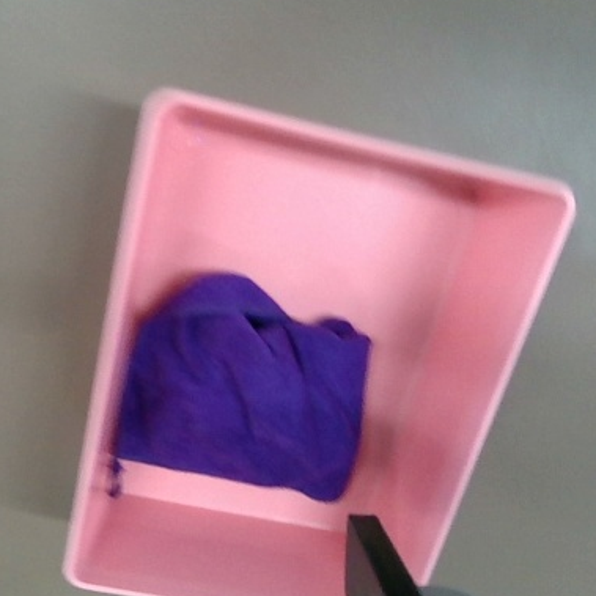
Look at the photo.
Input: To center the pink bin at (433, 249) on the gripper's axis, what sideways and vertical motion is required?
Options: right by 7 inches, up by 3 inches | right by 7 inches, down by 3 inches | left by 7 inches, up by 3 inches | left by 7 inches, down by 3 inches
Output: right by 7 inches, up by 3 inches
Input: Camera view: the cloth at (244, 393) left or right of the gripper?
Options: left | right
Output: right
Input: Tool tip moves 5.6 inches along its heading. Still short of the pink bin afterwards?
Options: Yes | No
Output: Yes
